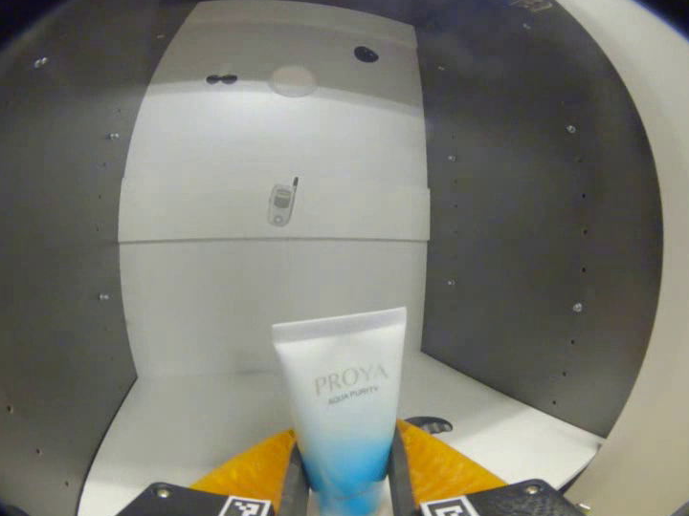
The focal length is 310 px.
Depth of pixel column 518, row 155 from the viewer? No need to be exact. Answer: About 10 in
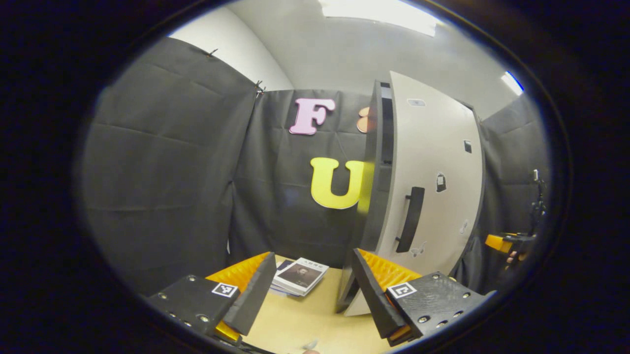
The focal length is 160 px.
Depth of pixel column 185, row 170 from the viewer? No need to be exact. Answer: About 25 in
